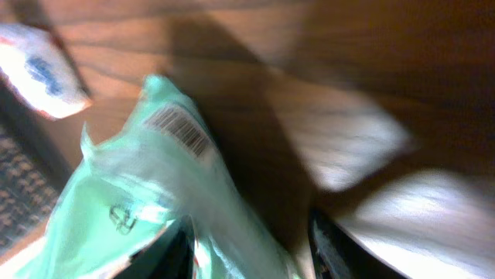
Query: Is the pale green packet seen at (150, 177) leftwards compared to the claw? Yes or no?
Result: Yes
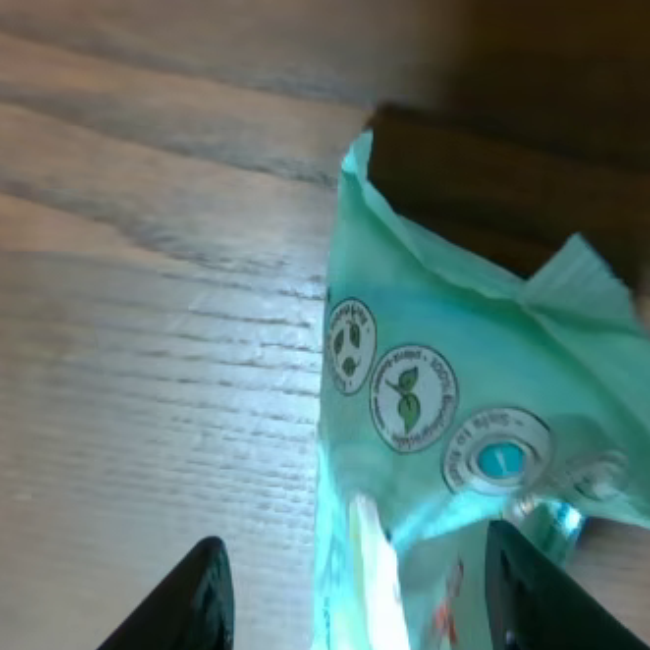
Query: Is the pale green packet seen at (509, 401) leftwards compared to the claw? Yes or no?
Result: No
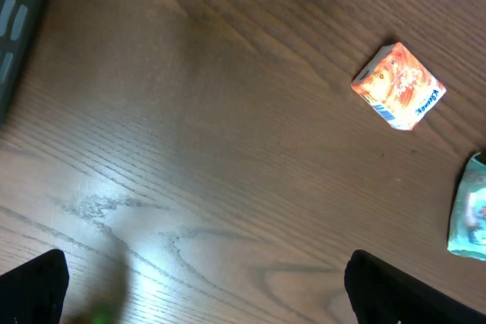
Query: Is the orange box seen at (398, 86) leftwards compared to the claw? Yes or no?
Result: No
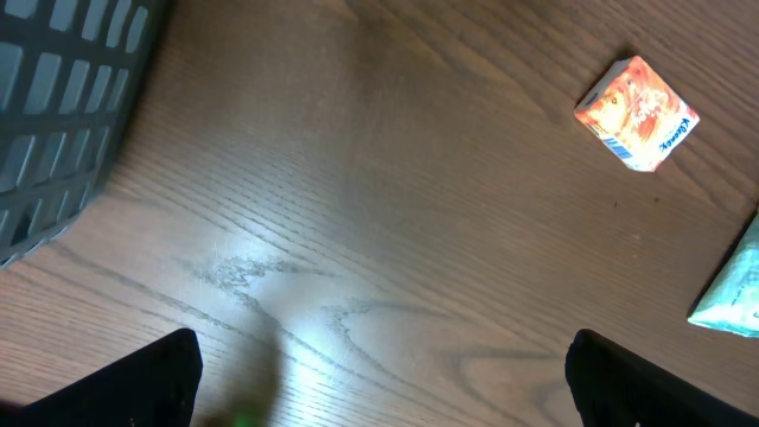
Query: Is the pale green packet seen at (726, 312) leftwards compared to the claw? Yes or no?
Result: No
